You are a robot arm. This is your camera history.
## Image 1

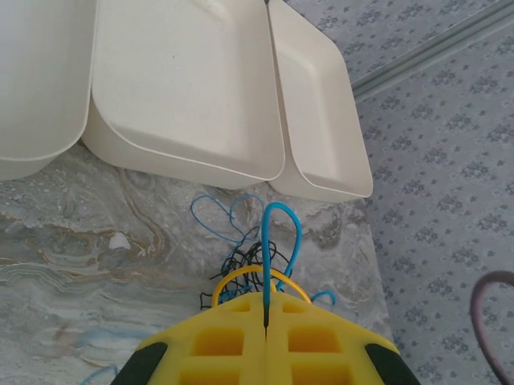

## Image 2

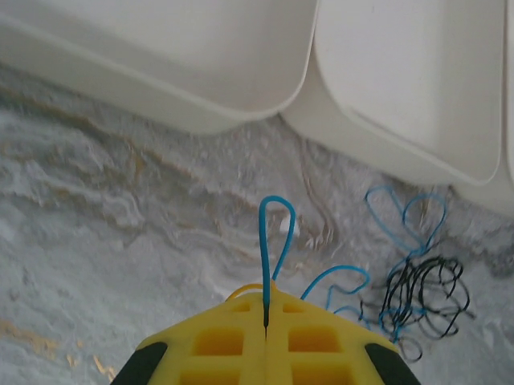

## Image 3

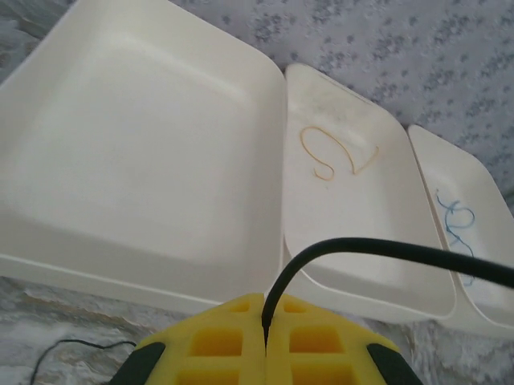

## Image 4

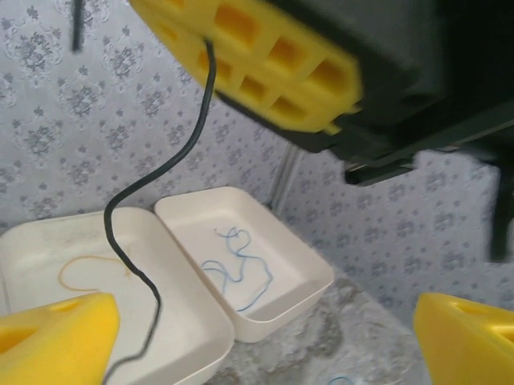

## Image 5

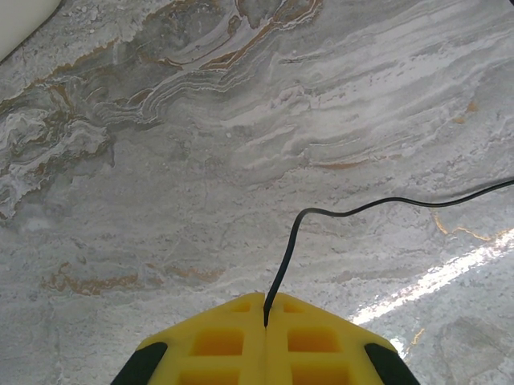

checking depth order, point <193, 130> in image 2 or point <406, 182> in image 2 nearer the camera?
Point <193, 130> in image 2
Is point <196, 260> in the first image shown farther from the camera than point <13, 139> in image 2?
Yes
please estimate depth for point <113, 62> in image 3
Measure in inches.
15.9 in
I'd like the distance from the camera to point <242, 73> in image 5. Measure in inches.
6.4 in
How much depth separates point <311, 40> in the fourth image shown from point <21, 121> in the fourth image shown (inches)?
15.1 in
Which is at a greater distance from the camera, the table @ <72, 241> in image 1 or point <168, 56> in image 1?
Point <168, 56> in image 1
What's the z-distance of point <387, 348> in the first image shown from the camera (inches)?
2.4 in
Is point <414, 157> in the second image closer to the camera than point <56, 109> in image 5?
No
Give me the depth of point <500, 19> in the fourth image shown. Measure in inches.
2.5 in
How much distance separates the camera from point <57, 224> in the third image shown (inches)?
10.9 in
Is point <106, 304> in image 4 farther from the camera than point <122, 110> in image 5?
No
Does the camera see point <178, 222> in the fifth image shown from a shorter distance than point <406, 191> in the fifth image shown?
No
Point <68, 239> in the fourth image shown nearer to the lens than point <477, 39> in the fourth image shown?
No
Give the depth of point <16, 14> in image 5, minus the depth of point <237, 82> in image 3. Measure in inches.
-12.2 in
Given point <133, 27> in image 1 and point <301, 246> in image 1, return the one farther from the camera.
Point <301, 246> in image 1
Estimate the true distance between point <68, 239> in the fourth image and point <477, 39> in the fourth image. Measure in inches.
26.4 in
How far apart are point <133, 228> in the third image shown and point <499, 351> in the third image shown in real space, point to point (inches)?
22.8 in
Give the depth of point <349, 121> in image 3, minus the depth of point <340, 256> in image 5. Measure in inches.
16.6 in
